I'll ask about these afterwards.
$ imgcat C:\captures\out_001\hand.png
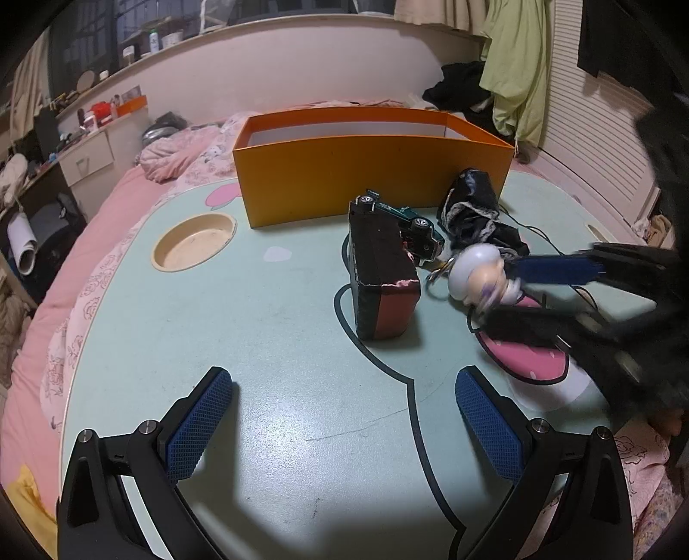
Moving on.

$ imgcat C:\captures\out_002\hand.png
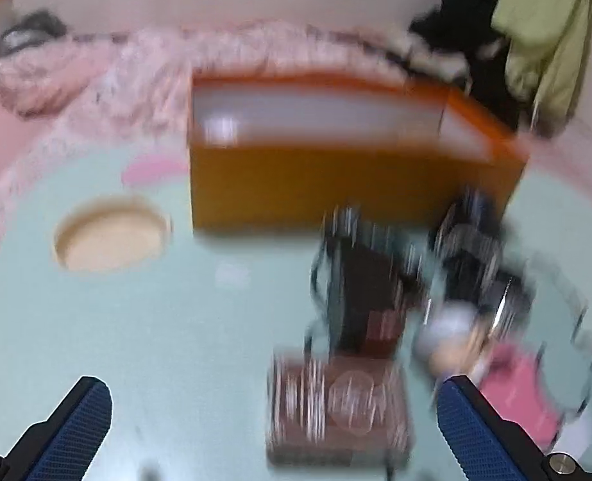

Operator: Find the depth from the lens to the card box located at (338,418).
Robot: 6.0 in
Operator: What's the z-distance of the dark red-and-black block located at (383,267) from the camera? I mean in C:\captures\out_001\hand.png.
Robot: 4.5 in
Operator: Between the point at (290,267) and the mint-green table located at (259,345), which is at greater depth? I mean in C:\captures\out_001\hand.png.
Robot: the point at (290,267)
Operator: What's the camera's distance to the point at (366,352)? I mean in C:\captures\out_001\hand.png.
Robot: 5.3 in
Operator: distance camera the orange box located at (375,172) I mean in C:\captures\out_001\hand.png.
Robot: 7.6 in
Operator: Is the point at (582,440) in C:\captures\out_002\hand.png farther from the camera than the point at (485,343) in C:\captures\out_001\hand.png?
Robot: yes
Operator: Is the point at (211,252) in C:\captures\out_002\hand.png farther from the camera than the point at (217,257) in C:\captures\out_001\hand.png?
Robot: yes
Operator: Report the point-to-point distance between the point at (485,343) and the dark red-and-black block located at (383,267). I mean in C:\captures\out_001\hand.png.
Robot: 3.0 in
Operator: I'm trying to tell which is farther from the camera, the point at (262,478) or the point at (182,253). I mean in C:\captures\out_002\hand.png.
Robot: the point at (182,253)
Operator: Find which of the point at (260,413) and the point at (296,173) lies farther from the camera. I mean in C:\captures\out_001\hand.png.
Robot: the point at (296,173)
